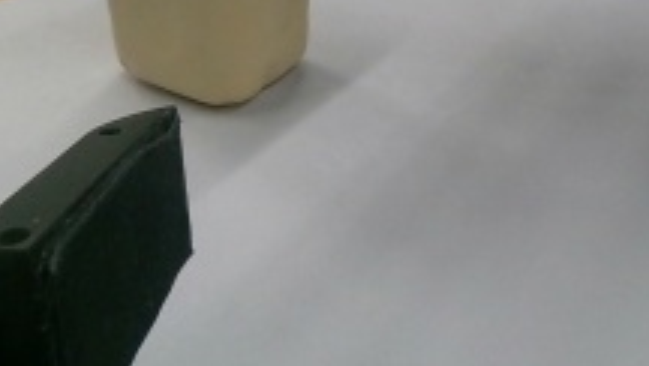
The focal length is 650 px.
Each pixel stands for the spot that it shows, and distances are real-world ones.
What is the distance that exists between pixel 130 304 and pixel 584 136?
30.1 centimetres

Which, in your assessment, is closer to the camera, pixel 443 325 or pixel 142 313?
pixel 142 313

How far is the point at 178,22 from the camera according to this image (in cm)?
30.9

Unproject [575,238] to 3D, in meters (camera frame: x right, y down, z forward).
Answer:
(0.108, 0.024, 0.274)

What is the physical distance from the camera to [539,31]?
421 millimetres

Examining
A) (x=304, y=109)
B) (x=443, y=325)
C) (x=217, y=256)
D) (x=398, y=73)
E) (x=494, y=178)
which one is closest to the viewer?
(x=443, y=325)

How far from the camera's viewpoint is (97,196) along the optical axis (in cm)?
7.2

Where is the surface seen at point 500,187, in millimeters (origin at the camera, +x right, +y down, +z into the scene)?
(82, 2, 300)

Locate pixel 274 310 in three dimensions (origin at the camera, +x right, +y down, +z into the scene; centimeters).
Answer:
(-1.7, 4.6, 24.5)

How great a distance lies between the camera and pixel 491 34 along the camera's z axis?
0.417m

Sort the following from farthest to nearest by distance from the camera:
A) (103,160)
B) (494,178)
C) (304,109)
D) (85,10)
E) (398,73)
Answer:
(85,10) > (398,73) > (304,109) > (494,178) > (103,160)

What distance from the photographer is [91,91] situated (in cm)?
35.1

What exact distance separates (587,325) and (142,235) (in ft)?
0.671

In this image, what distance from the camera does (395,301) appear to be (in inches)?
9.77

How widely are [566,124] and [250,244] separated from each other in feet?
0.598

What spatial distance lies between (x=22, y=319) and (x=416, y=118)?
0.291 meters

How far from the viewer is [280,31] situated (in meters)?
0.336

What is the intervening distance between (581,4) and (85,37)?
0.338 metres

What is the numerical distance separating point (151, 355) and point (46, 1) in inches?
11.44

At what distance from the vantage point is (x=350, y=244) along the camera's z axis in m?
0.271

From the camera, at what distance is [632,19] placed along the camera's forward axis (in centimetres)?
43.9

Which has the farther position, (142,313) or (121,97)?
(121,97)

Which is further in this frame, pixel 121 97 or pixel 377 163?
pixel 121 97
